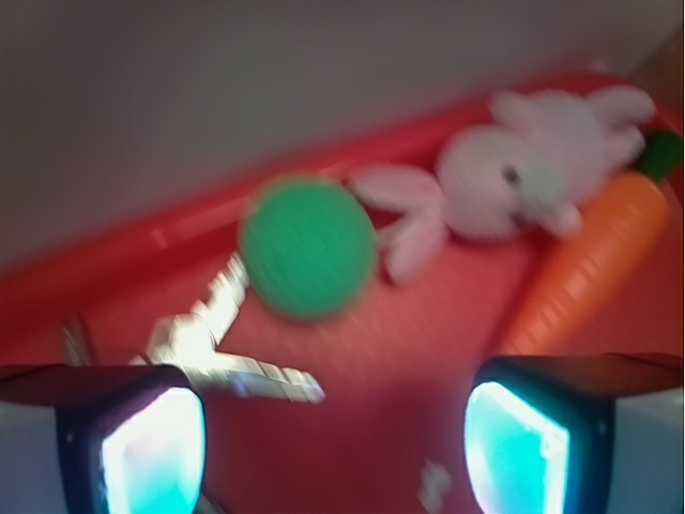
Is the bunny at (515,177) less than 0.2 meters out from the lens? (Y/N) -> Y.
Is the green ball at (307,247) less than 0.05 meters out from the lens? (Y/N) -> N.
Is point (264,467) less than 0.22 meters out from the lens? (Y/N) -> Y.
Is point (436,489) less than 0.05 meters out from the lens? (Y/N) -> N.
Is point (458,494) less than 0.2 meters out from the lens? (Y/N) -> Y.
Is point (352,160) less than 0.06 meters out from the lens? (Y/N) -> N.
